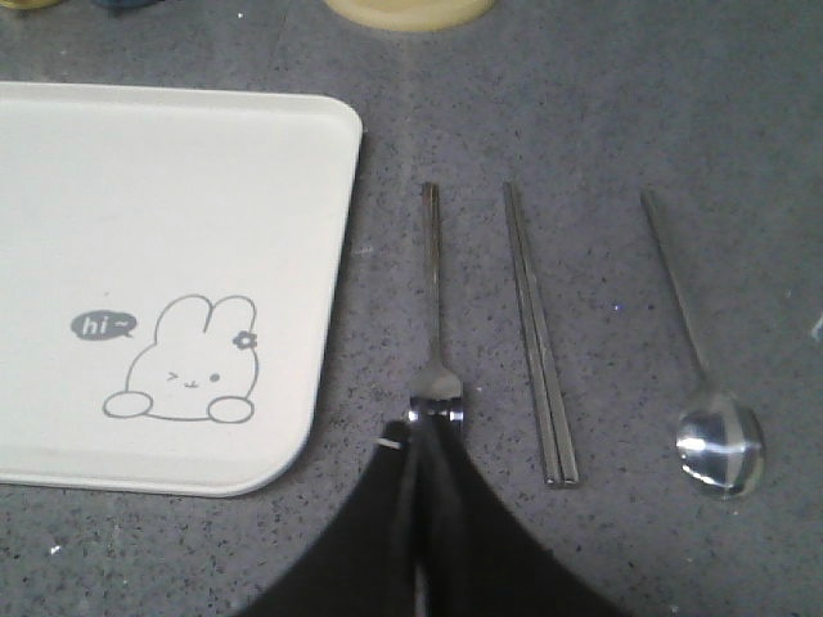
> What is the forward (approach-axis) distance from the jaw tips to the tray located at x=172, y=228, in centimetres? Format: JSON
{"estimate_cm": 25.0}
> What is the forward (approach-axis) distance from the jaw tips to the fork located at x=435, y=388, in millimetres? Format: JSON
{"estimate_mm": 159}
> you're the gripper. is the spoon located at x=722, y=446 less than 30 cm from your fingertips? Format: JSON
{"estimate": true}
